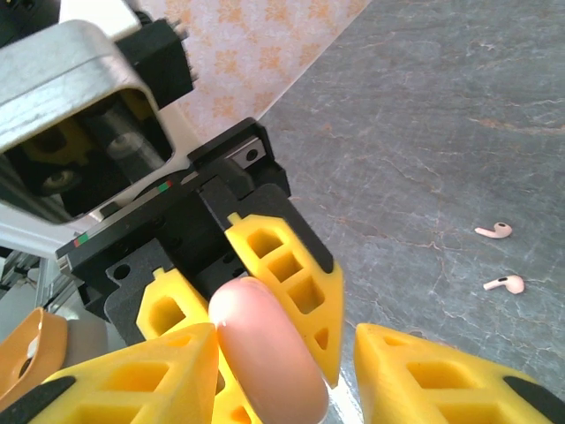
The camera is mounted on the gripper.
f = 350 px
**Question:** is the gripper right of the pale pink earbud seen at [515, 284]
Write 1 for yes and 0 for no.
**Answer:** 0

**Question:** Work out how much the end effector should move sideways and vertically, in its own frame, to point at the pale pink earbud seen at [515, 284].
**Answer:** 207mm right, 125mm down.

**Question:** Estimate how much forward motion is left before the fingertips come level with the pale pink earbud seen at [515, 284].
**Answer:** Approx. 180mm.

